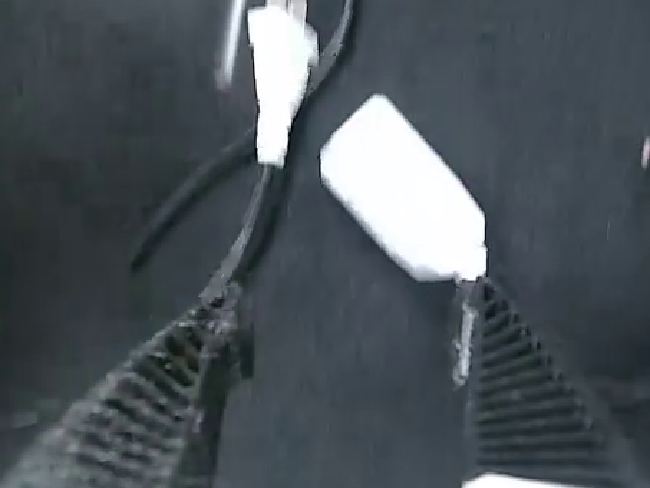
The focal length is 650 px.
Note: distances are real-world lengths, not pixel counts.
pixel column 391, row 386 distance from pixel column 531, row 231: 2.6 inches
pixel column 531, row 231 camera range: 8.3 inches
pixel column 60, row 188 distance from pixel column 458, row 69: 5.3 inches
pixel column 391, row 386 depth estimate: 8.1 inches
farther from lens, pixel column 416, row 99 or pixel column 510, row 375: pixel column 416, row 99
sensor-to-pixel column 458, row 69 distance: 8.5 inches
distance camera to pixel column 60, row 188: 8.1 inches
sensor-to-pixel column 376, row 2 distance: 8.5 inches
